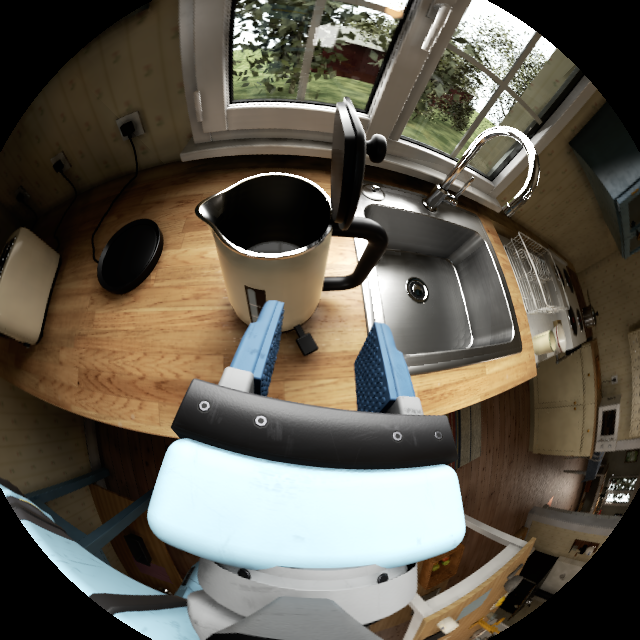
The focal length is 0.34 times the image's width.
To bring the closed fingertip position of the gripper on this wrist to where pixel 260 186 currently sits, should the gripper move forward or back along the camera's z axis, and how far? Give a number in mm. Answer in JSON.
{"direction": "forward", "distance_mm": 83}

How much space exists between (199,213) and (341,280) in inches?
8.90

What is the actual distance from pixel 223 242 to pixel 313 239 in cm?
16.2

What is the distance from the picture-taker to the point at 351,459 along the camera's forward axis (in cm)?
5.3

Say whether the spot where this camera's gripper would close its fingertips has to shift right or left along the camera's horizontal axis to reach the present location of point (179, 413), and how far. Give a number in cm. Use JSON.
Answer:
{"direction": "left", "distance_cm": 4.3}

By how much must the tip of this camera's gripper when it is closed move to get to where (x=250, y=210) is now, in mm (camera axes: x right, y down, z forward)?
(-92, -152, 117)

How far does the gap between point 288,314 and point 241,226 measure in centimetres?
13.9

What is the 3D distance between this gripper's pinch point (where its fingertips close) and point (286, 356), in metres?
0.222

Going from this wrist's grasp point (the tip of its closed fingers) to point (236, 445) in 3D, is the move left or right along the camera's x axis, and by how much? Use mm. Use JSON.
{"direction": "left", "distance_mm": 24}

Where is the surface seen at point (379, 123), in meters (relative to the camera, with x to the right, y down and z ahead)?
(0.138, -0.457, 0.346)

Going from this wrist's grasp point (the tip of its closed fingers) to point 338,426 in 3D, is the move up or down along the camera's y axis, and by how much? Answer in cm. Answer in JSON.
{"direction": "down", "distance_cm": 2.3}

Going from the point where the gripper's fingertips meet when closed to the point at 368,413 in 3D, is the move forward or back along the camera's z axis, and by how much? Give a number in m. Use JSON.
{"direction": "back", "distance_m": 0.065}

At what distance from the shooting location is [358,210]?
1.509ft

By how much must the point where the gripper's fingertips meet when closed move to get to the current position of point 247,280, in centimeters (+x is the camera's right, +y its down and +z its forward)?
(-7.3, -4.8, 7.1)

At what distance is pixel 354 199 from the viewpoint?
11.0 centimetres

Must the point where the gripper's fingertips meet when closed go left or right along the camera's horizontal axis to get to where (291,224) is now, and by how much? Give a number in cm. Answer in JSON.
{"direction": "left", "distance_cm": 4.4}

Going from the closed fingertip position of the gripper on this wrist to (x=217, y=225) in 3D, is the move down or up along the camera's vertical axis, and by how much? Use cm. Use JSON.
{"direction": "up", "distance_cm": 11.4}

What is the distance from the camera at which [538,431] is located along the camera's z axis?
4.104 feet

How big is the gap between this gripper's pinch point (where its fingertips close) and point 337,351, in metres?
0.232

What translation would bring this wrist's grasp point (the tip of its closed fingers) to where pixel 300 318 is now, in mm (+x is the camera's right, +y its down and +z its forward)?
(-30, -12, 183)
